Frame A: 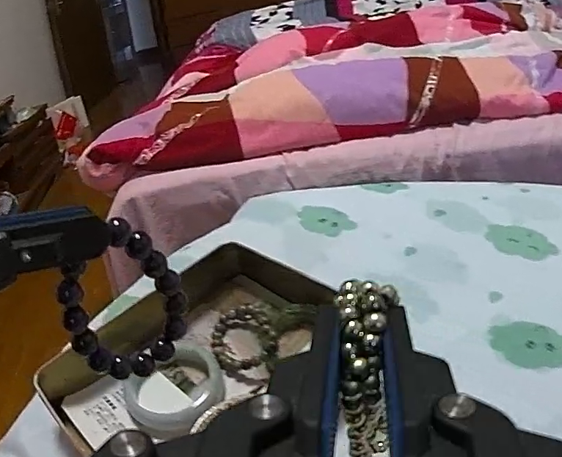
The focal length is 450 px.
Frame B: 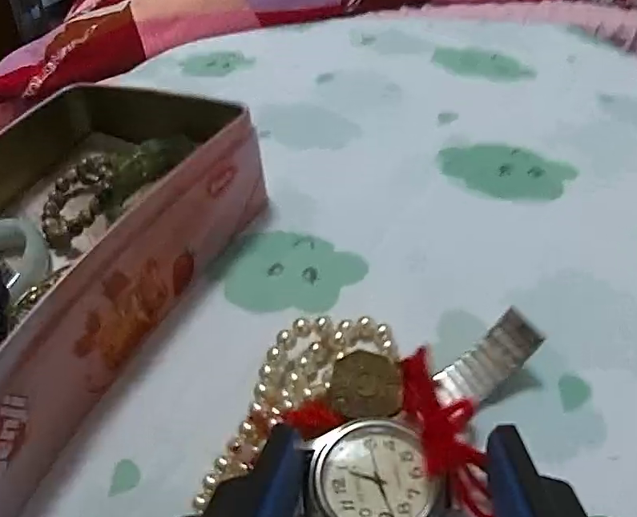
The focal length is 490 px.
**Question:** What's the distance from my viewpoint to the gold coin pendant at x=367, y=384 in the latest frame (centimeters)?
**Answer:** 13.5 cm

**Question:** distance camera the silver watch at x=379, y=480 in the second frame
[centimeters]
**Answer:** 11.4 cm

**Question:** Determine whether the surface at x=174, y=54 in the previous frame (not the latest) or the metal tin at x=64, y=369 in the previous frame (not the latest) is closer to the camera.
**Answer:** the metal tin at x=64, y=369 in the previous frame (not the latest)

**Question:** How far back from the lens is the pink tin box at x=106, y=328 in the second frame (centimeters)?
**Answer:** 15.6 cm

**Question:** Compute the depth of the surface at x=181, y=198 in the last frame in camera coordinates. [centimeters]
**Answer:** 17.2 cm

